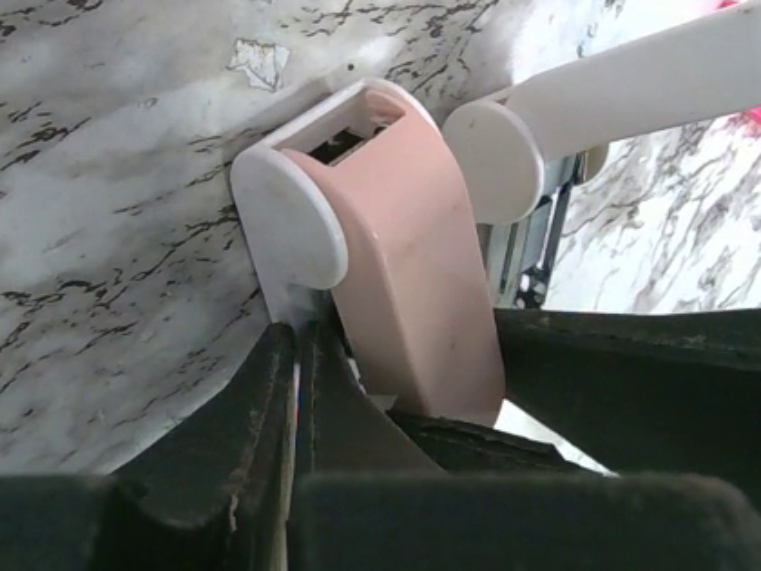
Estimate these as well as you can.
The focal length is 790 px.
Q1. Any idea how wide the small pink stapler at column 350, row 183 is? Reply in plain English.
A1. Approximately 1.6 in.

